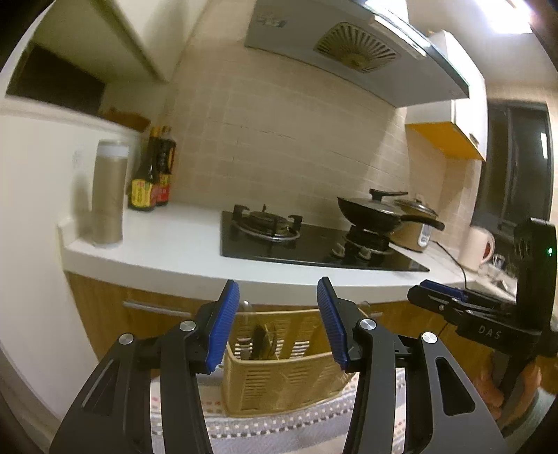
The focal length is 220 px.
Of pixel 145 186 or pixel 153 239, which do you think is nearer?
pixel 153 239

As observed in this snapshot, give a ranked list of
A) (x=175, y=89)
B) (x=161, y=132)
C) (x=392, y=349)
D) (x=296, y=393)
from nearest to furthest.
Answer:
(x=392, y=349)
(x=296, y=393)
(x=161, y=132)
(x=175, y=89)

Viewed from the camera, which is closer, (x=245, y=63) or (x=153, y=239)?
(x=153, y=239)

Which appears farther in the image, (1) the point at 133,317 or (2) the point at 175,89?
(2) the point at 175,89

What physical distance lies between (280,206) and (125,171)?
0.71 metres

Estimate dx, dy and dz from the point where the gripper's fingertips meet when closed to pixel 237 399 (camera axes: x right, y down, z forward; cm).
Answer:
(-4.9, 16.4, 6.2)

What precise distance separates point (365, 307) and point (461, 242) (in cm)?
131.3

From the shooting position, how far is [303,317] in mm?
256

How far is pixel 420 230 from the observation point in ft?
2.98

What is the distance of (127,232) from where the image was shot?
0.41 meters

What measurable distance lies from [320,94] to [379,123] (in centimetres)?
37.3

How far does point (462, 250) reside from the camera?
873mm

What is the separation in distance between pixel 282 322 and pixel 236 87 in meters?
0.90

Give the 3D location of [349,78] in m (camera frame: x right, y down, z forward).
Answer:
(0.350, -0.762, 0.826)

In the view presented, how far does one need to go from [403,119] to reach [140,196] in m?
1.36

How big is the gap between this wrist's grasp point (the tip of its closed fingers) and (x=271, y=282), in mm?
258

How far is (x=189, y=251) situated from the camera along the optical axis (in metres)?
0.42

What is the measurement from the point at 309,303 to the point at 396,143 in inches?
42.37

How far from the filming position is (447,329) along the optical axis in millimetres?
691

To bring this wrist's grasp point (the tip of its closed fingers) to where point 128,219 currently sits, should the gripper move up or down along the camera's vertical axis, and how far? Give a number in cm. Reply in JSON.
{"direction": "up", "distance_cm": 6.8}

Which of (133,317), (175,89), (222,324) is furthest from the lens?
(175,89)

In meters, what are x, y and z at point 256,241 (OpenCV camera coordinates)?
(-0.060, 0.027, 0.565)

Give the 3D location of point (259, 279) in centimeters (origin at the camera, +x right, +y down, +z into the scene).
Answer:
(-3.6, 8.7, 37.8)

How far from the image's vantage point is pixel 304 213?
100.4 cm

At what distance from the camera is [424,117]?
85.7cm

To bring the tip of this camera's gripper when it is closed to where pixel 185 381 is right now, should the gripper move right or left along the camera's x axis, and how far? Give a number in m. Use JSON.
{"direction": "left", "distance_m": 0.029}

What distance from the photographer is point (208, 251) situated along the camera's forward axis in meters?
0.44
